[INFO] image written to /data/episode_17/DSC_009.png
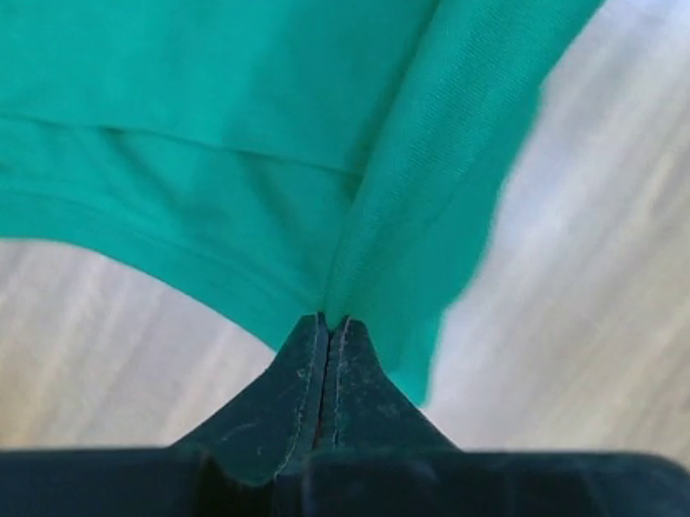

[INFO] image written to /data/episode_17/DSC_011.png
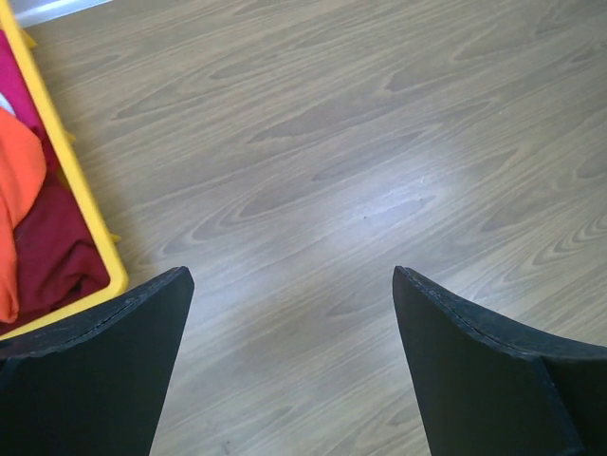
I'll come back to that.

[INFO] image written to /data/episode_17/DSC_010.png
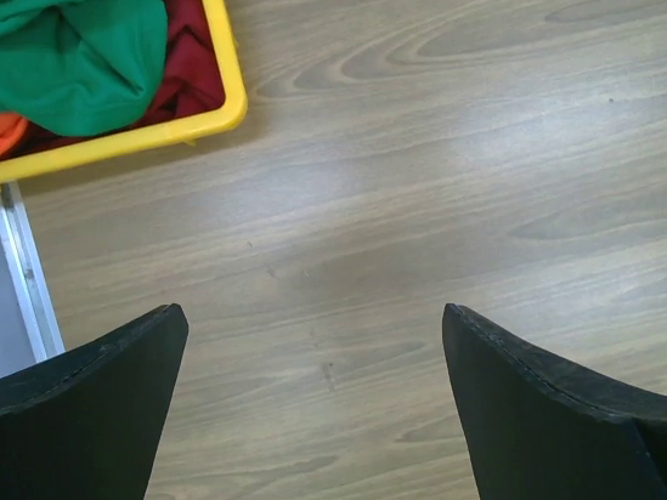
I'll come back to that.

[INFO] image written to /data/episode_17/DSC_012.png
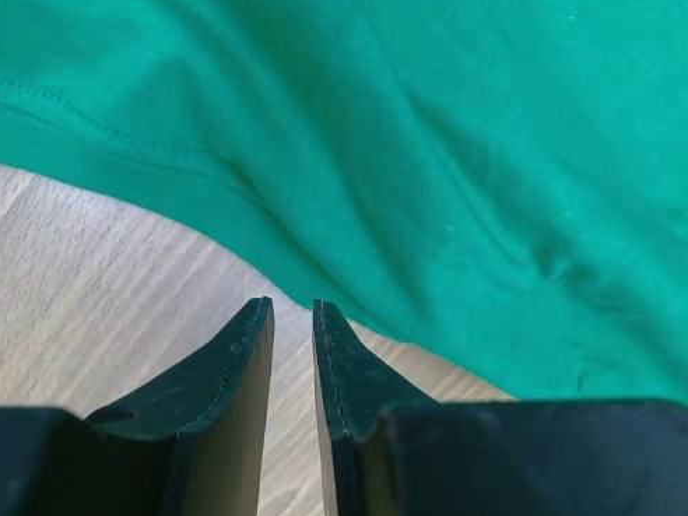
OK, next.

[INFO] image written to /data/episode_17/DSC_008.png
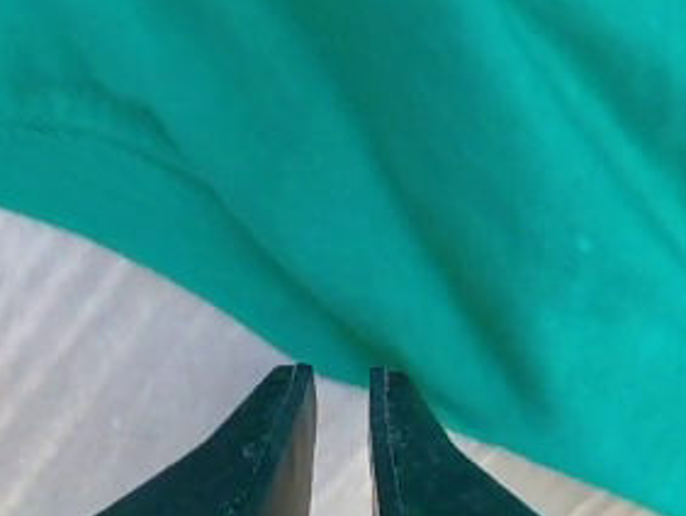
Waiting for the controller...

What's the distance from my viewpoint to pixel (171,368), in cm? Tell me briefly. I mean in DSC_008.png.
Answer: The distance between the lens and pixel (171,368) is 16.9cm.
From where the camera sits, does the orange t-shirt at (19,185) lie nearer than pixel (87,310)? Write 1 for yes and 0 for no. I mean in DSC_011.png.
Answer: 0
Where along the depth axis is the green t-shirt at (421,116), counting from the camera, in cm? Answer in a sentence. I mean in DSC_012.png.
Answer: The green t-shirt at (421,116) has a depth from the camera of 15.8cm.
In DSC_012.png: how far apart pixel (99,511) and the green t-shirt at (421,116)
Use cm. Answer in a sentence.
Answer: The straight-line distance between pixel (99,511) and the green t-shirt at (421,116) is 13.9cm.
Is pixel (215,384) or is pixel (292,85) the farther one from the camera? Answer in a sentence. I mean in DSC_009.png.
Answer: Comparing pixel (292,85) and pixel (215,384), the more distant object is pixel (215,384).
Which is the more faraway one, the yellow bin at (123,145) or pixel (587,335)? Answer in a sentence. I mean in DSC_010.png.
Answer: Between pixel (587,335) and the yellow bin at (123,145), the one that lies farther from the camera is pixel (587,335).
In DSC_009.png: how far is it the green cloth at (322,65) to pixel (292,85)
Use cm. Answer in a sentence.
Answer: The real-world distance between the green cloth at (322,65) and pixel (292,85) is approximately 1.2cm.
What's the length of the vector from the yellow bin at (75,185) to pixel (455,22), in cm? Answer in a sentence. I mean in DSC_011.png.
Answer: The Euclidean distance from the yellow bin at (75,185) to pixel (455,22) measures 50.9cm.
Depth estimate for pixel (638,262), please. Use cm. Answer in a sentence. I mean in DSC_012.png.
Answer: Relative to the camera, pixel (638,262) sits at a depth of 17.6cm.
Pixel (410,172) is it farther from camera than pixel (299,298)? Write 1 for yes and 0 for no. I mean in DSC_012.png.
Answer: 0
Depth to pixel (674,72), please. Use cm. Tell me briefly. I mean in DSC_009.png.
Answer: The z-distance from the camera to pixel (674,72) is 22.6cm.
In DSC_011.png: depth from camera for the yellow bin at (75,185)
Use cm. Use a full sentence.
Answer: The distance between the camera and the yellow bin at (75,185) comes out to 34.8cm.
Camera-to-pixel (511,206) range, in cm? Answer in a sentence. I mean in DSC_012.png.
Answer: As far as I can tell, pixel (511,206) is 16.8cm from the camera.
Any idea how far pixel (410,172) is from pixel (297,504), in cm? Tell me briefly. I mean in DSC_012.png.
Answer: Pixel (410,172) and pixel (297,504) sit about 15.2cm from each other.
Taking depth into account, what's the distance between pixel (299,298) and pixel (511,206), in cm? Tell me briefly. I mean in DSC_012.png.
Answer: The 3D distance between pixel (299,298) and pixel (511,206) comes to 7.5cm.
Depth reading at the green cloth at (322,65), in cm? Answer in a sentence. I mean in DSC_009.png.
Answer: In camera coordinates, the green cloth at (322,65) has a depth of 22.5cm.
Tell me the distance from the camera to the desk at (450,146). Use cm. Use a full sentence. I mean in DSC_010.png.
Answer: The distance between the camera and the desk at (450,146) comes out to 35.2cm.
